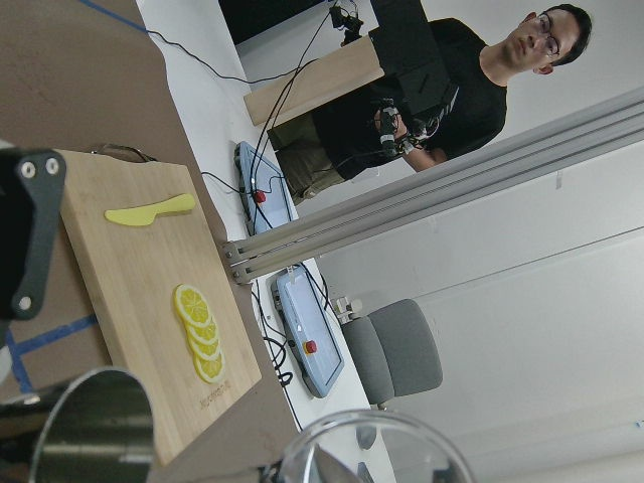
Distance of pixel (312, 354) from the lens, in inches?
Close to 42.9 inches.

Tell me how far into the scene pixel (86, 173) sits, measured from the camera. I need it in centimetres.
48.3 centimetres or so.

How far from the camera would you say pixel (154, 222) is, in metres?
About 0.562 metres.

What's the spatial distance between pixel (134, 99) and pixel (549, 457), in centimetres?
It comes to 250.4 centimetres.

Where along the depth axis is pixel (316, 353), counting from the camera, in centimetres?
The camera is 112.2 centimetres from pixel (316, 353).

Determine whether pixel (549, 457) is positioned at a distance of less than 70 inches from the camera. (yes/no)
No

